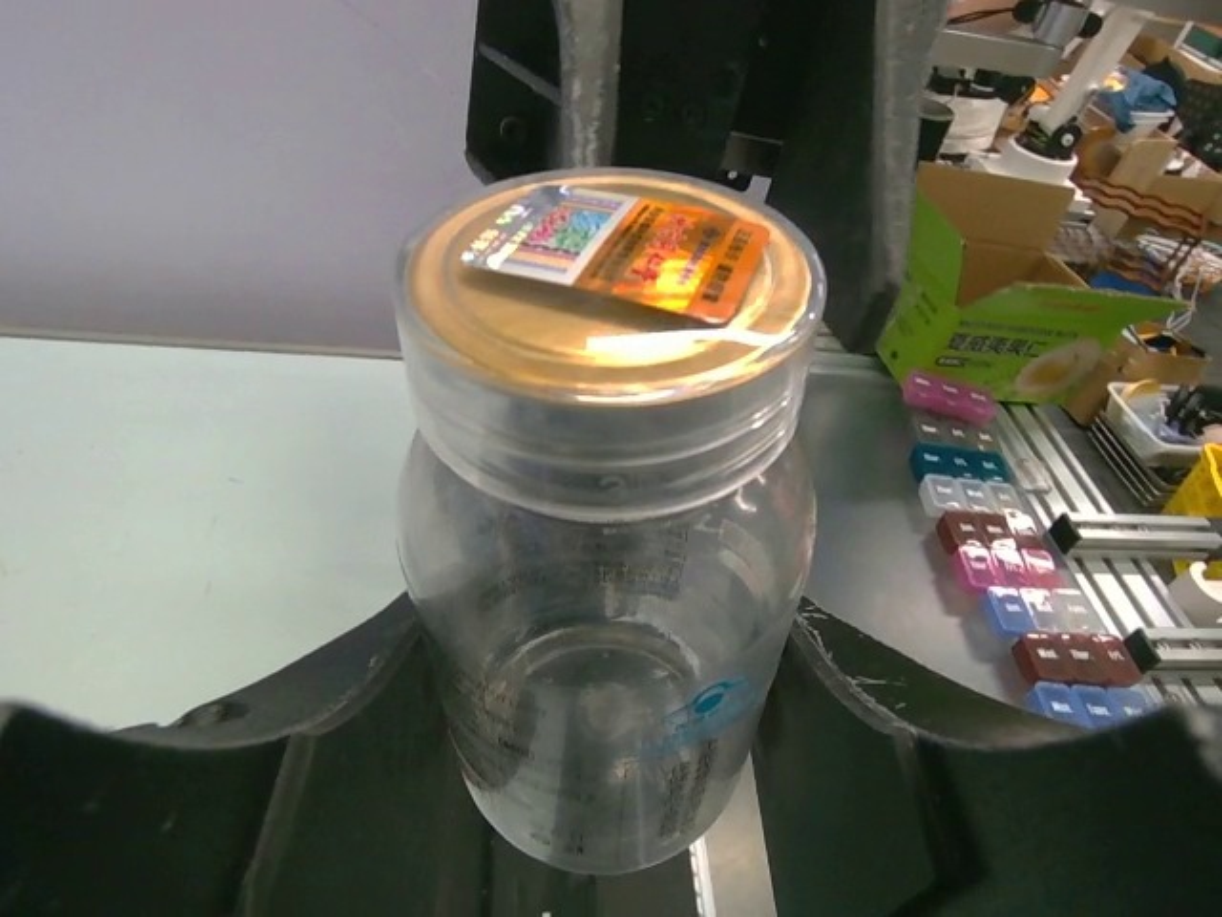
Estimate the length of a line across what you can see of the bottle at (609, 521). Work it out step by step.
Physical span ~ 5.1 cm
Opposite edges: (400, 513), (812, 530)
Apparent span = sqrt((812 - 400)**2 + (530 - 513)**2) = 412 px
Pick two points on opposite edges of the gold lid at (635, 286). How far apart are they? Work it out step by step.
Physical span ~ 4.0 cm
Opposite edges: (401, 286), (821, 286)
Apparent span = 821 - 401 = 420 px
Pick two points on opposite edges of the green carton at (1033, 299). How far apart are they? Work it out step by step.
Physical span ~ 24.5 cm
Opposite edges: (1013, 400), (1057, 185)
Apparent span = sqrt((1057 - 1013)**2 + (400 - 185)**2) = 219 px
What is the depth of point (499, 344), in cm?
6.5
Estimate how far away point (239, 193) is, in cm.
66.4
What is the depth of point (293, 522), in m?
0.579
